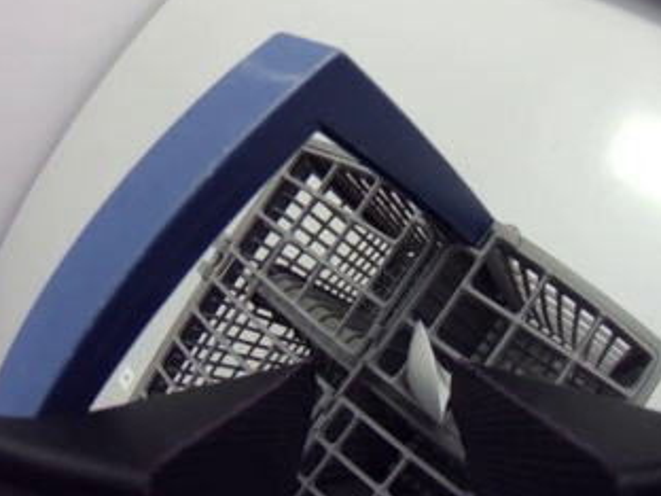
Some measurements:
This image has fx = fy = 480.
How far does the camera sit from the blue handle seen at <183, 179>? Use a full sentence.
The camera is separated from the blue handle seen at <183, 179> by 6.2 centimeters.

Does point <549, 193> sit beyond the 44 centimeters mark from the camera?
nope

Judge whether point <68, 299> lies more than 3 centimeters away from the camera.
yep

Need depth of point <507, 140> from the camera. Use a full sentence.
The photo places point <507, 140> at a depth of 27.1 centimeters.

